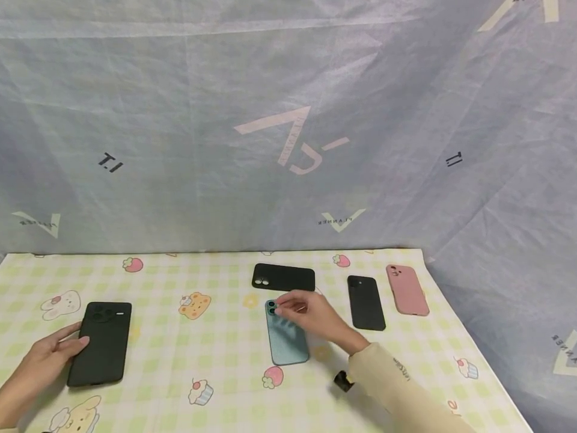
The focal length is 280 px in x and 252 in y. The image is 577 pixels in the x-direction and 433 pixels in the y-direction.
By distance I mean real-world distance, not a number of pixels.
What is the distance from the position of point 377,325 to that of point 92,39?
2.296 feet

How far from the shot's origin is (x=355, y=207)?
25.97 inches

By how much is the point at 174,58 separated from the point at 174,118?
85 mm

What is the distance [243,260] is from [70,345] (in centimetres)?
36.5

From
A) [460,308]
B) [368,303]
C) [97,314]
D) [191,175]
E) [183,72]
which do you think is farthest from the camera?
[460,308]

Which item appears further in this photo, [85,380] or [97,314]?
[97,314]

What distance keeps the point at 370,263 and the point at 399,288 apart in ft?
0.32

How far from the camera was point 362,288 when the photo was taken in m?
0.69

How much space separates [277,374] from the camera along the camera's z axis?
51.6 centimetres

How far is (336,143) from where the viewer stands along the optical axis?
0.48 m

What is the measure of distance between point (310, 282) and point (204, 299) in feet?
0.80

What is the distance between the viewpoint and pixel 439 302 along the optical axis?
2.239 ft

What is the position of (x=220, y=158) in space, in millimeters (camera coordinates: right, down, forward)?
(-109, -104, 458)

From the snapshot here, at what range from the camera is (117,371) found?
0.48 meters

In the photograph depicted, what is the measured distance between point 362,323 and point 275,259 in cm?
25.8

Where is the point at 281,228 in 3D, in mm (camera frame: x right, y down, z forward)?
(-16, 32, 669)

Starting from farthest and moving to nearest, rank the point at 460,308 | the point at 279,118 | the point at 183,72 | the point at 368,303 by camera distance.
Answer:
the point at 460,308, the point at 368,303, the point at 279,118, the point at 183,72

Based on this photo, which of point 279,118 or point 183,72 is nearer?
point 183,72

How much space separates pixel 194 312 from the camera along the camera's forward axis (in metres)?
0.59

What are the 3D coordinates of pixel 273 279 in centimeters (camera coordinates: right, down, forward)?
(-3.6, 16.5, 67.5)

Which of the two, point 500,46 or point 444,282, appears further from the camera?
point 444,282

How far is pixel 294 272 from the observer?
70.3cm

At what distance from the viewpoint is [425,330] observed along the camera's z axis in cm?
62.2
